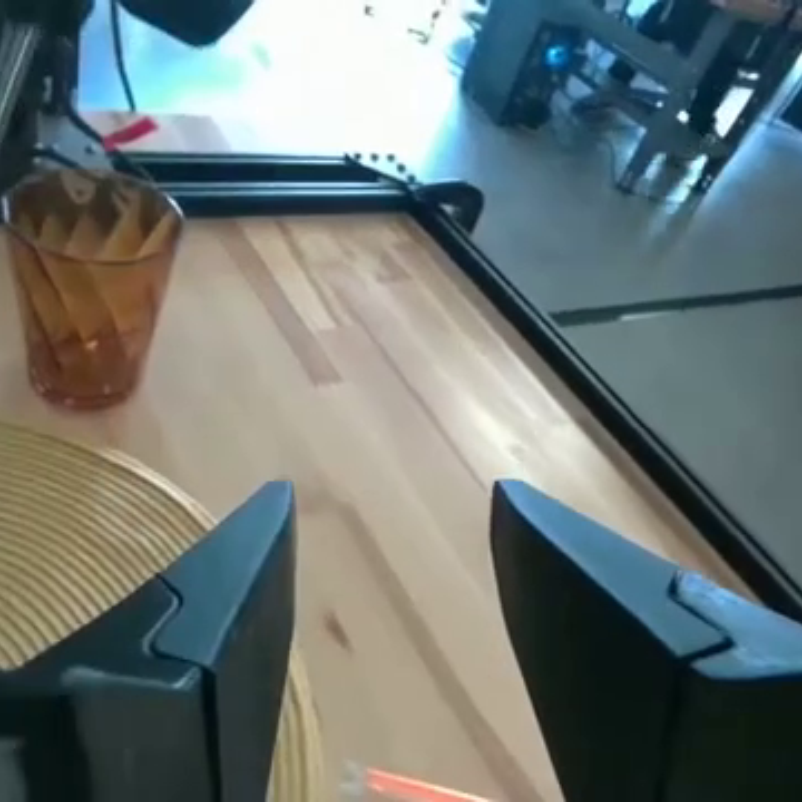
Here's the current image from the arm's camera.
(1) How wide must the gripper open to fit around the orange tumbler near (87, 290), in meters?
Solution: 0.073m
(2) Measure the orange tumbler near (87, 290) for me, longest side. (Unit: meters)
Solution: 0.132m
